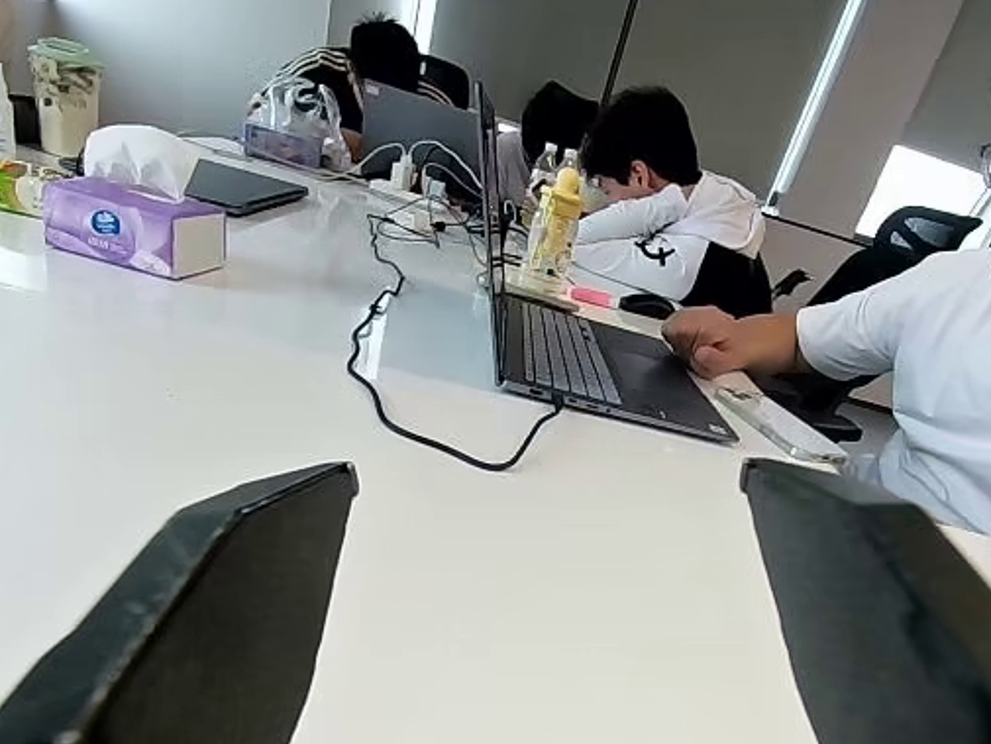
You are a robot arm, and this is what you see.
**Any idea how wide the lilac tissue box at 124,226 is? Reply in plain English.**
Probably around 0.073 m.

